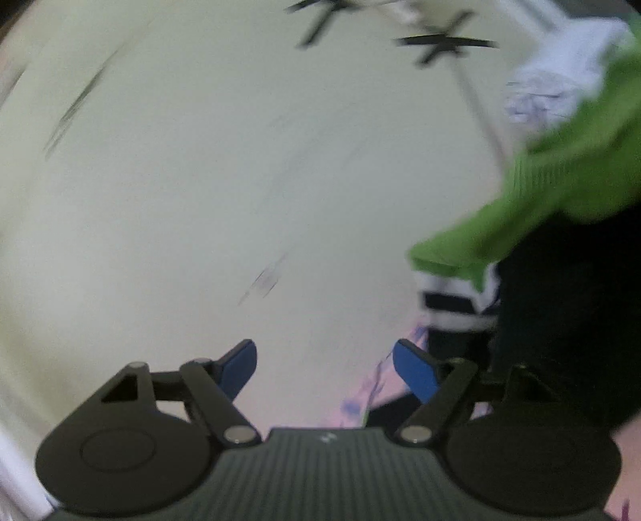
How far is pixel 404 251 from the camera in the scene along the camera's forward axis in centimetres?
43.5

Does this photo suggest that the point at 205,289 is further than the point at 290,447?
Yes

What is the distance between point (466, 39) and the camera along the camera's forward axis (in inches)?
14.47

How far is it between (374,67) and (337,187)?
0.699ft

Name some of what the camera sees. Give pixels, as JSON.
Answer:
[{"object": "green garment", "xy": [561, 188]}]

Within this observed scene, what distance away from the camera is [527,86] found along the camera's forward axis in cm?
27.8

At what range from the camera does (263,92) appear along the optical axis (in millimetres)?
390

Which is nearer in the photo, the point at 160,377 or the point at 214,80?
the point at 160,377

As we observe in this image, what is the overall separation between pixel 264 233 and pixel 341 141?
0.175 metres

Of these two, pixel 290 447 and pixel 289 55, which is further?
pixel 289 55

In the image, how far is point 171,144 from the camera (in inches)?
15.70

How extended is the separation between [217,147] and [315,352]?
353mm

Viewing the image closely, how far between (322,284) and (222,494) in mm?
400

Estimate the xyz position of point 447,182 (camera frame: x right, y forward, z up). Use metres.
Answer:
(0.184, 0.418, 0.142)

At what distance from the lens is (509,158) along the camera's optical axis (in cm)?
41.0

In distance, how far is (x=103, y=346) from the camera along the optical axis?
0.448 meters

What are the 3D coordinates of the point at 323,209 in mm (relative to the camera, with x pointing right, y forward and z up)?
(-7, 422, 95)

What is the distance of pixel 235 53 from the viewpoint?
0.375 m
